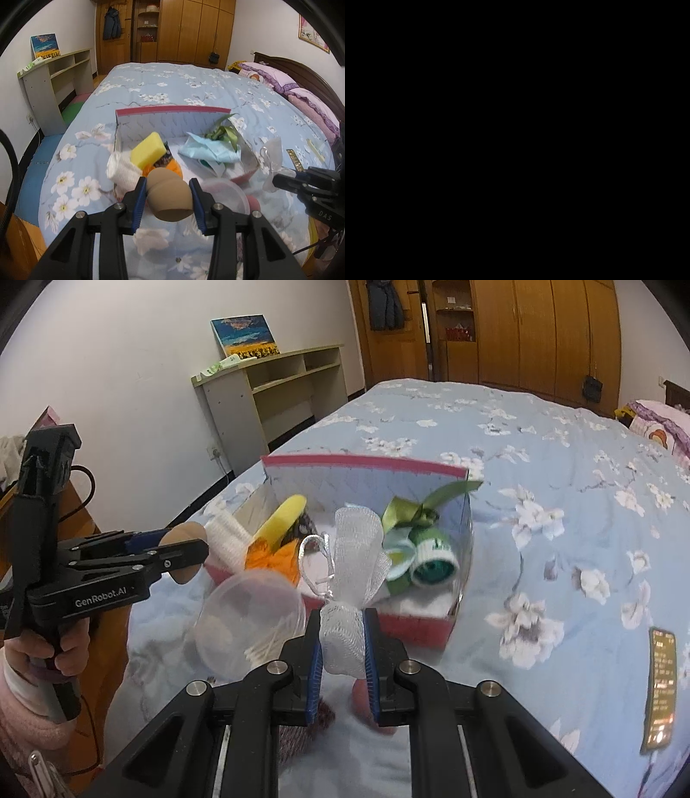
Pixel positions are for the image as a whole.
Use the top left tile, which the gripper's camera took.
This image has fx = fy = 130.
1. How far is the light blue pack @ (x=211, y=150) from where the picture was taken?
approx. 23.8 cm
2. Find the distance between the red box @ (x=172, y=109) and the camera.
approx. 27.6 cm
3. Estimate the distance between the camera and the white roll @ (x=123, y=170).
approx. 18.3 cm
